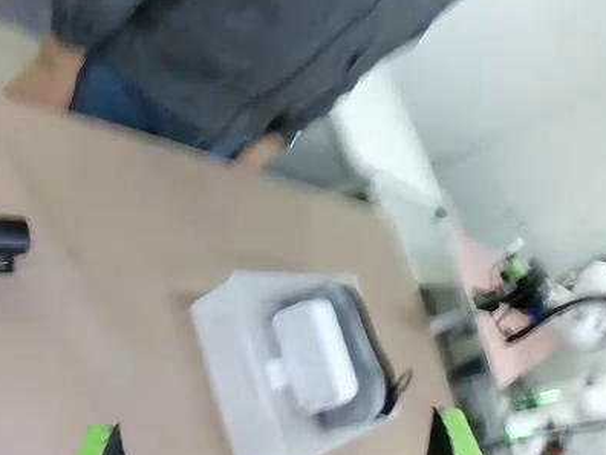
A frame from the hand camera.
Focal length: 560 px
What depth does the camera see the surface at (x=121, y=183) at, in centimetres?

59.8 centimetres

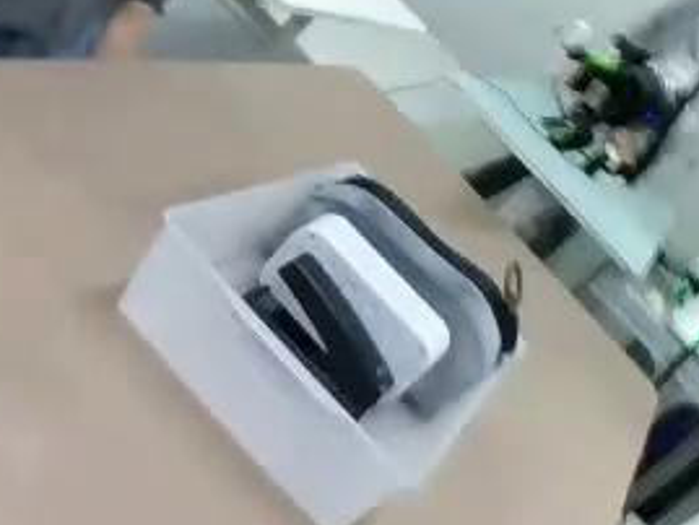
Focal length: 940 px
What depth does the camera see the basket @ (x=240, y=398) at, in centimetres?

54.4 centimetres

